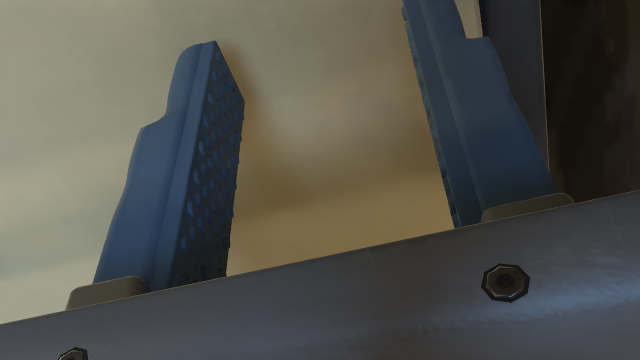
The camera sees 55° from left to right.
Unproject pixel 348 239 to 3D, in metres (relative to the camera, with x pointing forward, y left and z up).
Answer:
(0.227, -0.011, -0.022)

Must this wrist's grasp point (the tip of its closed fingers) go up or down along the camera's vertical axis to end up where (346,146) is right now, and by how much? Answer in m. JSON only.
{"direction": "down", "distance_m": 0.022}

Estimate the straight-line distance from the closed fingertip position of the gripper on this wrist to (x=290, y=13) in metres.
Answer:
0.018

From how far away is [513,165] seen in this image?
0.090 meters

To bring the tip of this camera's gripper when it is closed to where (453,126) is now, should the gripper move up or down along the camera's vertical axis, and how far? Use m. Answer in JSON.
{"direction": "down", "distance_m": 0.024}

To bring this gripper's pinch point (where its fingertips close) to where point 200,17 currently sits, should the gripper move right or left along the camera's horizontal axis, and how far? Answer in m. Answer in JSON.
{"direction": "left", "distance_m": 0.031}

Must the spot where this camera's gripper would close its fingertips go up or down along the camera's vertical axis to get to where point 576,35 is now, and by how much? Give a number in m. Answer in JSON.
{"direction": "up", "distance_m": 0.047}

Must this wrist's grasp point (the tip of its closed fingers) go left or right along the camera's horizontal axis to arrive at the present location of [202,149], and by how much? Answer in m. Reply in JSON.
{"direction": "left", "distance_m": 0.023}

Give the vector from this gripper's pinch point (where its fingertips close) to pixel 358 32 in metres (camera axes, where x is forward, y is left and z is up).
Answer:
(0.016, -0.011, 0.008)

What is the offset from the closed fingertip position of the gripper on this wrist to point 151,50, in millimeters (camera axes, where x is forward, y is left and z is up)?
(19, 46, 3)

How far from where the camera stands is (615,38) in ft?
0.902

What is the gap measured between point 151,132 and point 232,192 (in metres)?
0.022

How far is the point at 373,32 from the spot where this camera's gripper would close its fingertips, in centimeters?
2.4

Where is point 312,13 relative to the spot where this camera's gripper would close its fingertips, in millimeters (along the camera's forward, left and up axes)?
(12, 1, 12)

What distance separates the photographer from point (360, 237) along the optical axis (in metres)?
0.226

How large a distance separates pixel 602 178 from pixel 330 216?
20.7 centimetres

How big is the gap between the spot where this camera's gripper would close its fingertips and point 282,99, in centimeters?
3.4

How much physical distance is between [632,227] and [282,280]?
38 mm

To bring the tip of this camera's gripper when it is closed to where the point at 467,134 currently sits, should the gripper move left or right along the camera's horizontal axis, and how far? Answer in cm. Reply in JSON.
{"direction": "right", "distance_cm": 2.4}

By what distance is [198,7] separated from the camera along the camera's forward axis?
161 millimetres
